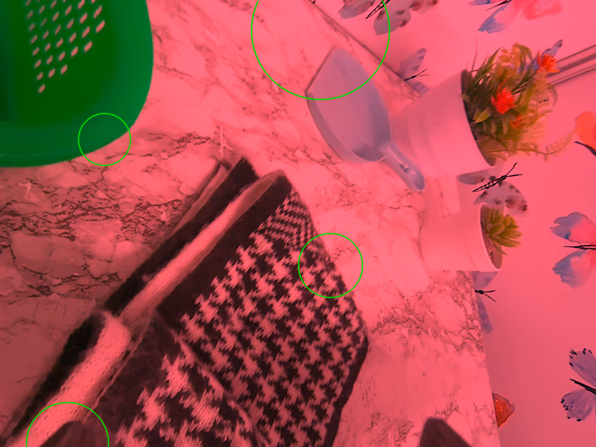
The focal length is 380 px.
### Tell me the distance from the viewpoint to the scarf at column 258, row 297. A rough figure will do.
28 cm.

